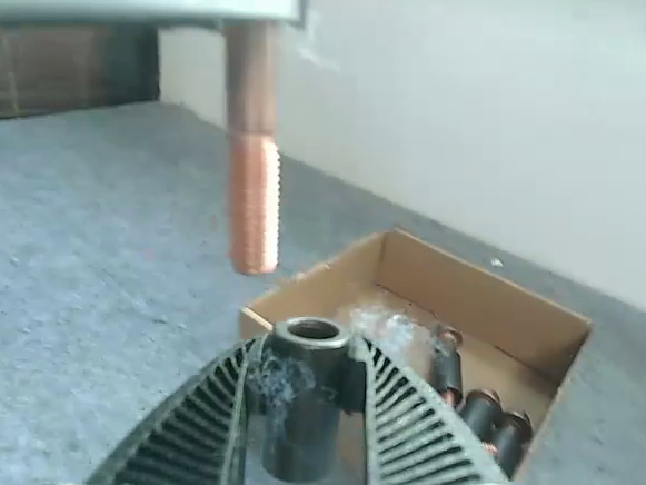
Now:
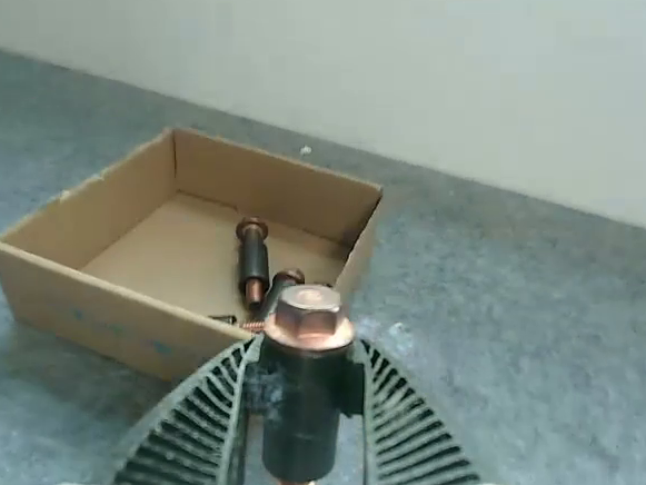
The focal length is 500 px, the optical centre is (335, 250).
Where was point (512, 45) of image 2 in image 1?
out of view
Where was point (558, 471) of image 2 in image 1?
out of view
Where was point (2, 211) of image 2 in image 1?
[235, 275]
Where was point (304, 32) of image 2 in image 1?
[517, 156]
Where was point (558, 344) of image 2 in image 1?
out of view
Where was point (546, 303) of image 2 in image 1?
out of view
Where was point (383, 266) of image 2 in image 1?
[578, 406]
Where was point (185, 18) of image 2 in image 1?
[405, 131]
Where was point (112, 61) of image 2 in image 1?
[332, 158]
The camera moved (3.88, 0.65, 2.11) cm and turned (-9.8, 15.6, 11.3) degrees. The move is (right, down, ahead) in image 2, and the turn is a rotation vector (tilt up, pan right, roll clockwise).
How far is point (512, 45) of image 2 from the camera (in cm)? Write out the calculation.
Match in image 1: out of view, so can't triangulate
Estimated depth ≈ 38.1 cm
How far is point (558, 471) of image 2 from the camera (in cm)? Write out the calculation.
Match in image 1: out of view, so can't triangulate
Estimated depth ≈ 23.1 cm
